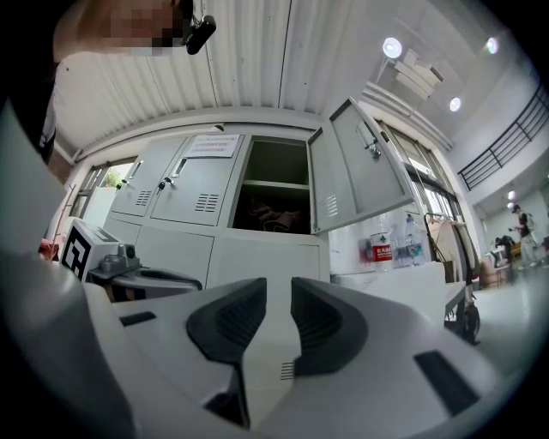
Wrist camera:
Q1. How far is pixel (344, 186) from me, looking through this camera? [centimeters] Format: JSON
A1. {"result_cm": 30}

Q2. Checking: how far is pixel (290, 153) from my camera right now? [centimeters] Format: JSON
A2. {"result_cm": 57}

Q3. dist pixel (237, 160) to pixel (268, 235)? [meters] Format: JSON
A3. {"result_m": 0.30}

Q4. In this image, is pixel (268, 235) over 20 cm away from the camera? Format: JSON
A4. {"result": true}

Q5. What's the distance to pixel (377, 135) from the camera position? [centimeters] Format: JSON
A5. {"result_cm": 22}

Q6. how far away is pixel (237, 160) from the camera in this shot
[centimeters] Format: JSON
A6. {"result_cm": 45}

